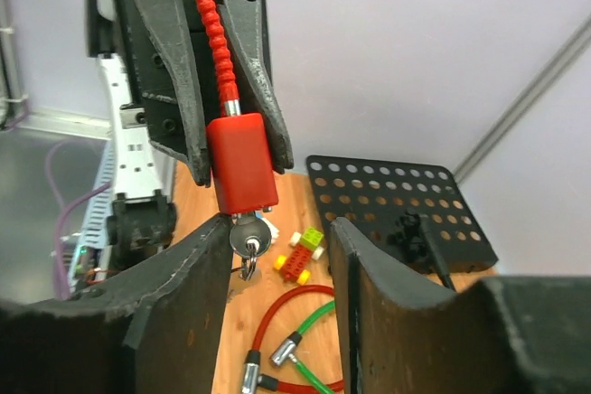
Measured at the fingertips, my distance to the small silver key near (248, 234) is two centimetres.
